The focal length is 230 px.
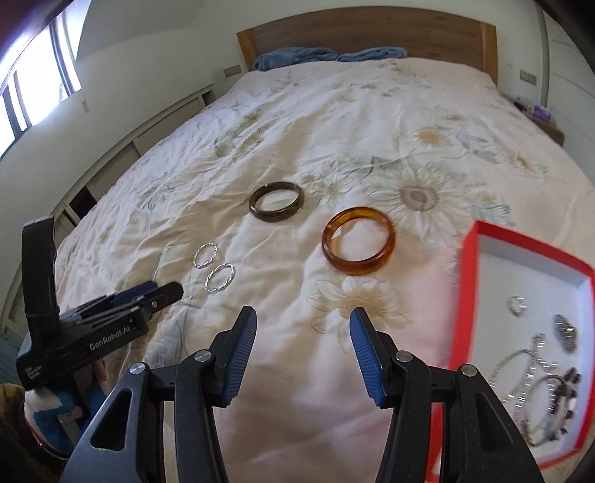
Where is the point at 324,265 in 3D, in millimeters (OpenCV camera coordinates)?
(21, 12, 227)

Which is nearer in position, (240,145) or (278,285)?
(278,285)

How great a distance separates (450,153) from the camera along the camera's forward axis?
0.293 meters

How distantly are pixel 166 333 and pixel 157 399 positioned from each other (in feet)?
0.599

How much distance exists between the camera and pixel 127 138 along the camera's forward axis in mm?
1040

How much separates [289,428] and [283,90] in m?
1.043

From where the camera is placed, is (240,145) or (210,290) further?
(240,145)

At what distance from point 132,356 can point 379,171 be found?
1.310ft

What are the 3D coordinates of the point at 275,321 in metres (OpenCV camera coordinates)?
(-0.025, 0.062, 0.201)

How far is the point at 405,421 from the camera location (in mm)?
47

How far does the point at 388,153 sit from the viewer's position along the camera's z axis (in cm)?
31.9

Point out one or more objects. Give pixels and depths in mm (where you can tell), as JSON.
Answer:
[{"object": "plain wooden headboard", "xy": [372, 29]}, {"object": "bright window", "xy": [33, 86]}, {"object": "wide bed", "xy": [372, 123], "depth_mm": 406}]

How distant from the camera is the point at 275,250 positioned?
0.833 feet

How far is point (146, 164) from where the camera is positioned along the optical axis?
646 mm

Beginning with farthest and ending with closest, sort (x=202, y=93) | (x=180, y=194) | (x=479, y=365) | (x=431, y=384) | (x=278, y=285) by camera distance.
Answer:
(x=202, y=93) → (x=180, y=194) → (x=278, y=285) → (x=479, y=365) → (x=431, y=384)

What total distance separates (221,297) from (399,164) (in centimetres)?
29.0

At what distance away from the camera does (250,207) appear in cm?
29.8

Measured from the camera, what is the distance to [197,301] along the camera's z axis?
0.231 metres
